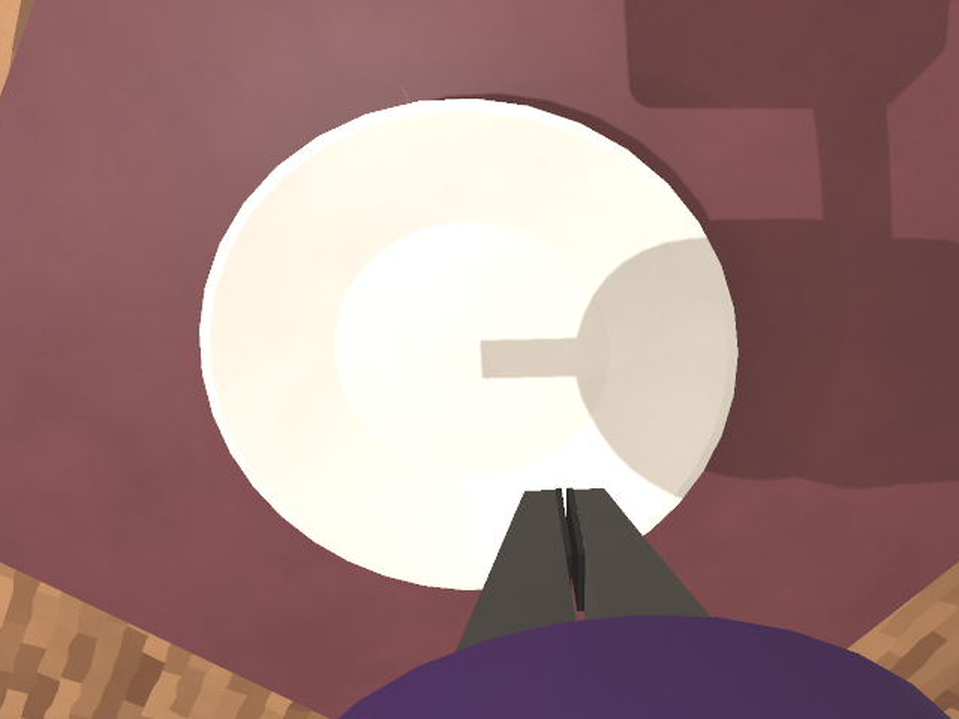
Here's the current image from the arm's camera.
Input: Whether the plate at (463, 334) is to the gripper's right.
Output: No.
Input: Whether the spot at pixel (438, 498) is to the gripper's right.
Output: No.
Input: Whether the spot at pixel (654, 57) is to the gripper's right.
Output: Yes.
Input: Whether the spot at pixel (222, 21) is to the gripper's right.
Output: No.
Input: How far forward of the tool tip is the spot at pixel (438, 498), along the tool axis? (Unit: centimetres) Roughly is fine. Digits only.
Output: 10
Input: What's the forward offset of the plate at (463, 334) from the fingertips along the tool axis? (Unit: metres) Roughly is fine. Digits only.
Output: 0.10
